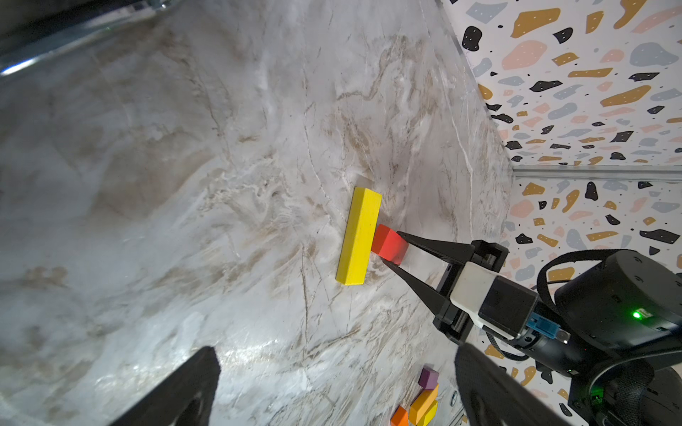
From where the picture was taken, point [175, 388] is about 7.3 cm away.
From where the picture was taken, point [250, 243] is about 16.9 cm away.
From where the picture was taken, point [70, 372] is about 11.5 cm away.
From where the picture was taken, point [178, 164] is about 13.2 cm away.
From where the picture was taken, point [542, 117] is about 50.7 cm away.
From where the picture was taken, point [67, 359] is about 11.4 cm away.
